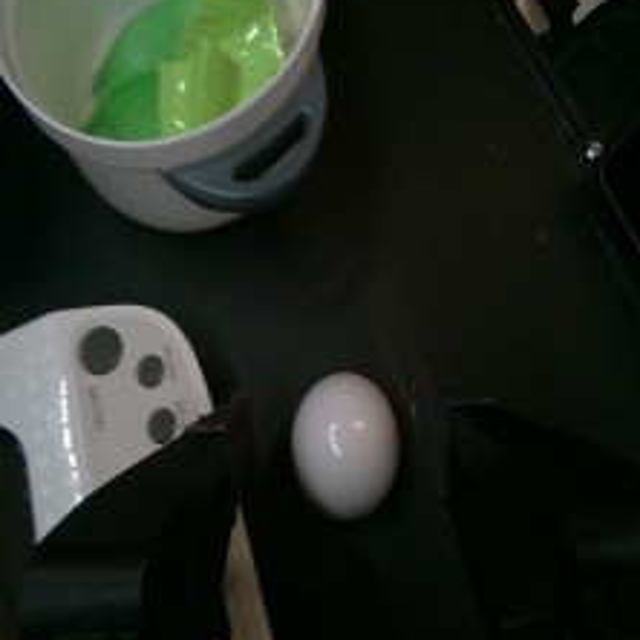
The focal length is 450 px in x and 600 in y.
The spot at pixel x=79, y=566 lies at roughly 7 centimeters from the camera.
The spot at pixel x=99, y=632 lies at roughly 7 centimeters from the camera.
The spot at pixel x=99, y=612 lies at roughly 7 centimeters from the camera.
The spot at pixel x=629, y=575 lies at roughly 7 centimeters from the camera.
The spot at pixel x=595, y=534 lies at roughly 7 centimeters from the camera.
